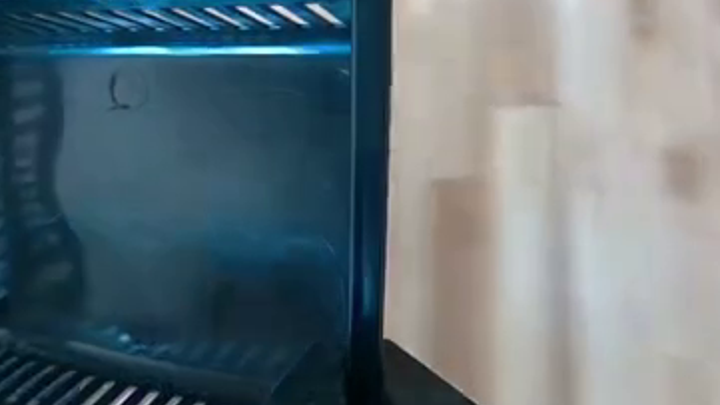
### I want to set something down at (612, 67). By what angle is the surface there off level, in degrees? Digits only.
0

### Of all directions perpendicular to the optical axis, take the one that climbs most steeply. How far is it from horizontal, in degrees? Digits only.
27

